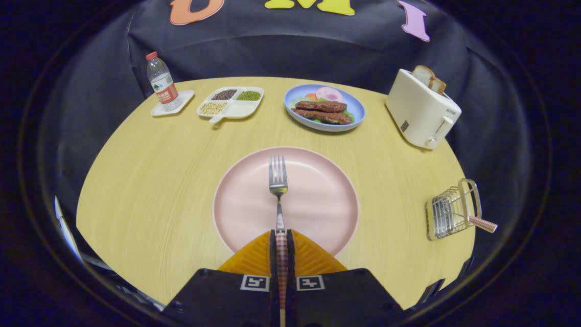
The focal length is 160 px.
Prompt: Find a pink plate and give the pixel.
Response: (241, 199)

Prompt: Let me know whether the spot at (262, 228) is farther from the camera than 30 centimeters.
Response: No

